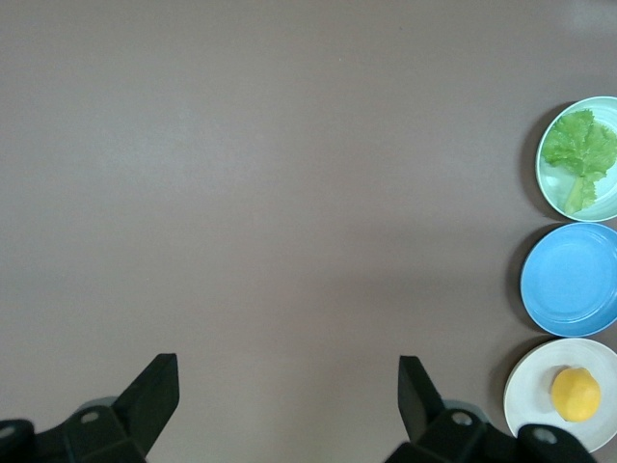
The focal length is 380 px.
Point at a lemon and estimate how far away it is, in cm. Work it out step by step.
Position in the image: (575, 391)
Opposite edges: (575, 368), (575, 421)
Apparent span = 421 - 368 = 53 px
Physical span ≈ 8.4 cm
Distance = focal length · physical span / apparent span = 380 · 8.4 / 53 = 60.2 cm
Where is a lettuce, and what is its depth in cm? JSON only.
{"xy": [579, 145], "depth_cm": 60.1}
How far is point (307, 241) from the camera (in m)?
0.622
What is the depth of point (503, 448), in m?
0.100
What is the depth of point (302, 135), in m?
0.600
